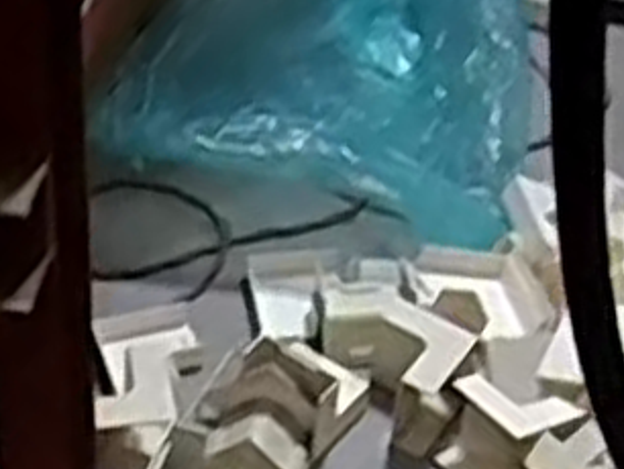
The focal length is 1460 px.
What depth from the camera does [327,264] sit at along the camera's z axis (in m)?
1.062

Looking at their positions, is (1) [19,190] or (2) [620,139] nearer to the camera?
(1) [19,190]

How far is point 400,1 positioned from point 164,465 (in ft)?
1.884

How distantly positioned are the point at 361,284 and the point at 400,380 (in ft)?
0.330

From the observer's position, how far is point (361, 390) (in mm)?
948

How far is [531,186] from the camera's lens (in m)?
1.052

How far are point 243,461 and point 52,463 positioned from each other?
250 millimetres

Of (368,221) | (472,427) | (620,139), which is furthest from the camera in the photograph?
(620,139)

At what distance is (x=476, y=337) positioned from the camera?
0.961 metres

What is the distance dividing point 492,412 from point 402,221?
0.641ft

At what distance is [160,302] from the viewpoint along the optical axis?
1.043 metres

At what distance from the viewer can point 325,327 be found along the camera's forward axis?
39.56 inches

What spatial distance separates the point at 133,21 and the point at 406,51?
28.9 cm

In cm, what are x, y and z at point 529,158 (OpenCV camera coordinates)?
(16.6, -5.8, 112.2)

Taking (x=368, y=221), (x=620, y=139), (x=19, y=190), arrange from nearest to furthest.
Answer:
(x=19, y=190)
(x=368, y=221)
(x=620, y=139)

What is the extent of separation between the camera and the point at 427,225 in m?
1.054

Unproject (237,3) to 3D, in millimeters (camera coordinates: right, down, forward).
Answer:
(-58, -181, 1146)

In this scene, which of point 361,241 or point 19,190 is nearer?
point 19,190

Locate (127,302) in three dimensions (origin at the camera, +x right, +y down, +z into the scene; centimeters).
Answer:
(-13.2, 4.9, 104.4)

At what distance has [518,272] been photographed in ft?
3.344

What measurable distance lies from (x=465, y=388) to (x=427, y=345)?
37mm

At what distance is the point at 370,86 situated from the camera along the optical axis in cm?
121.7
